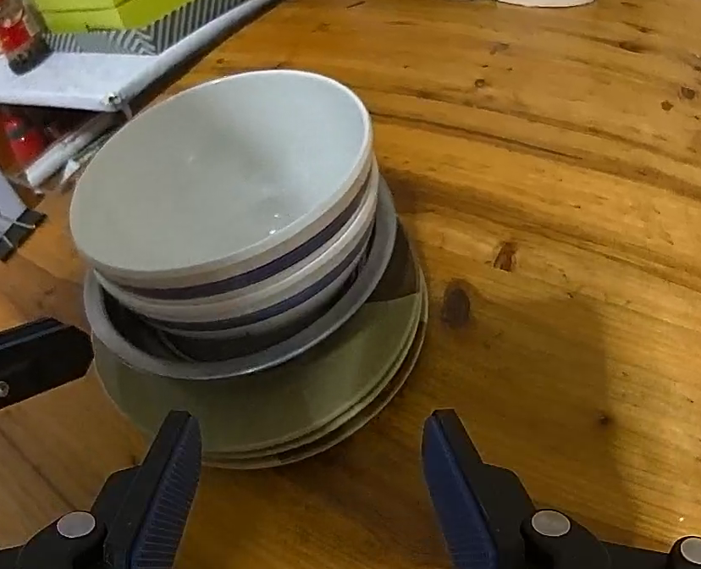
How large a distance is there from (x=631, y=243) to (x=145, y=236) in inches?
8.97

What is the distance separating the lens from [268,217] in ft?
0.616

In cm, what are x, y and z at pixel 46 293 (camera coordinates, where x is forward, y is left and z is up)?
(29.2, 19.3, -0.6)

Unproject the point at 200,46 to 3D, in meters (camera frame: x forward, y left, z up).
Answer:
(0.538, 0.169, 0.276)

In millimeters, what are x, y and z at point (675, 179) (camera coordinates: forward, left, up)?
(264, -196, 62)

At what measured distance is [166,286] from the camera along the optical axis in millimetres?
141

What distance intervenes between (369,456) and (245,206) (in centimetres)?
10.9

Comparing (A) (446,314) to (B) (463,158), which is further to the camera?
(B) (463,158)

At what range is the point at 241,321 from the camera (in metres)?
0.156

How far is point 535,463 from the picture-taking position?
18.4 centimetres

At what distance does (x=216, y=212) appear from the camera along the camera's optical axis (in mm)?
191

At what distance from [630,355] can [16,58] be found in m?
0.804

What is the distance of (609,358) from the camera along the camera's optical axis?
20.6 cm

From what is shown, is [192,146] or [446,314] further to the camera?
[446,314]

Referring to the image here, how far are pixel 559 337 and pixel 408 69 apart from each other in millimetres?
255

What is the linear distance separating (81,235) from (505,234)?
0.646ft

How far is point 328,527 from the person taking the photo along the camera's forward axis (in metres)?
0.182

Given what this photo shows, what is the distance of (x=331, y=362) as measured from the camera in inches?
7.57

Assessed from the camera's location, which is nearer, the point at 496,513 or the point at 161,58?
the point at 496,513

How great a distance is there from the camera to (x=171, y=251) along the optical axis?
17.3 cm

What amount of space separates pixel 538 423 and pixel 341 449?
8.0 cm

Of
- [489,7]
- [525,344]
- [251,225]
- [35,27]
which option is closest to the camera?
[251,225]

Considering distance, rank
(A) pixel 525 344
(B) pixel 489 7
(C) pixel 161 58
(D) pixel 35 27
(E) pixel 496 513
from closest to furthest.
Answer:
(E) pixel 496 513, (A) pixel 525 344, (B) pixel 489 7, (C) pixel 161 58, (D) pixel 35 27
